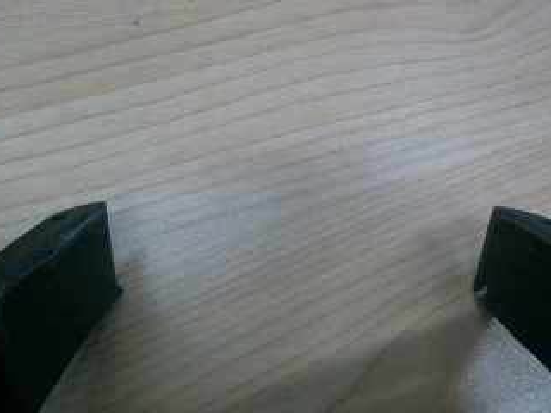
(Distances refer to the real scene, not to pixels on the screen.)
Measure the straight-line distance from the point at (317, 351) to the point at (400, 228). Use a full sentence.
Between the point at (317, 351) and the point at (400, 228), the distance is 5.0 cm.

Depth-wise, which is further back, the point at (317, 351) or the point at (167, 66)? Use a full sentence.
Out of the point at (317, 351) and the point at (167, 66), the one further from the camera is the point at (167, 66).

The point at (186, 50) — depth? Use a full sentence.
The point at (186, 50) is at a depth of 15.3 cm.

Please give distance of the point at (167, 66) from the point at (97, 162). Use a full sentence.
A straight line from the point at (167, 66) to the point at (97, 162) would be 4.9 cm long.

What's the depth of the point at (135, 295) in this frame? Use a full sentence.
Relative to the camera, the point at (135, 295) sits at a depth of 11.6 cm.

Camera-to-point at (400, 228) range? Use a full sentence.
The estimated depth of the point at (400, 228) from the camera is 13.0 cm.

